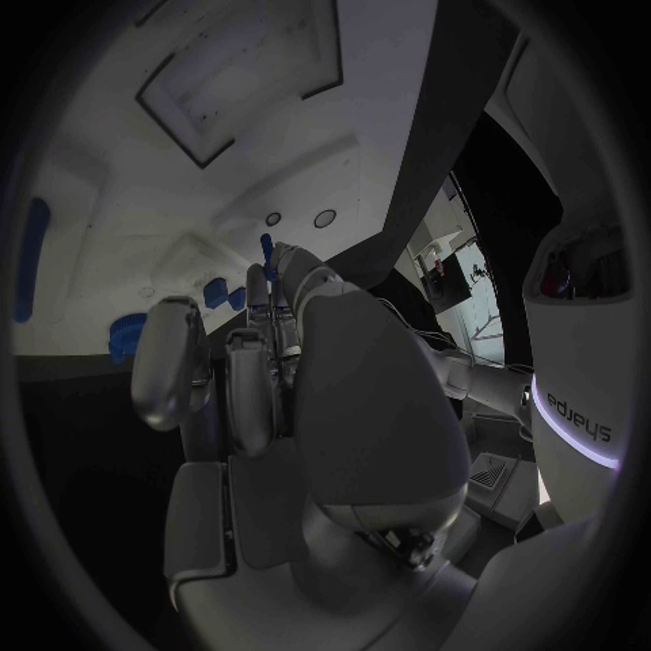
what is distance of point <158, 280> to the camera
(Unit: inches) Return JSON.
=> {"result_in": 4.3}
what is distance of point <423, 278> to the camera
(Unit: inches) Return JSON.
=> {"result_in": 62.0}
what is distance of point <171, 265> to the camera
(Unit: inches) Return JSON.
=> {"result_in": 4.2}
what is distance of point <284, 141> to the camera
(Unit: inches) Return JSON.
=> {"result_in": 3.1}
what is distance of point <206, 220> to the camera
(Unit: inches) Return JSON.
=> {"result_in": 3.9}
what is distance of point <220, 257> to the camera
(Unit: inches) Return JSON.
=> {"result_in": 5.3}
